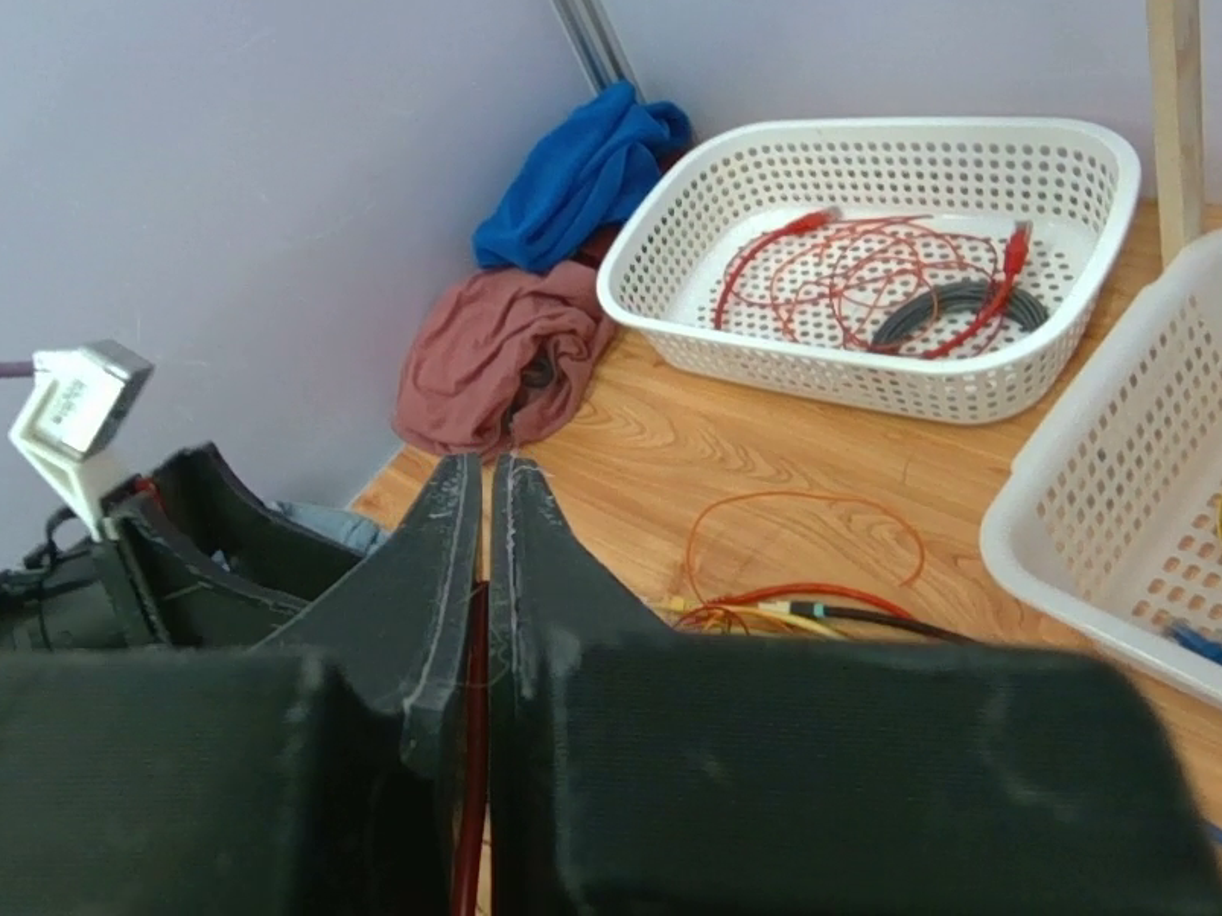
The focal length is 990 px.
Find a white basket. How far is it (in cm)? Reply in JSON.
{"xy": [991, 172], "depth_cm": 72.3}
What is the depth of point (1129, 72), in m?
0.642
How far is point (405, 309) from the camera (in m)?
0.932
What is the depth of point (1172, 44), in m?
0.456
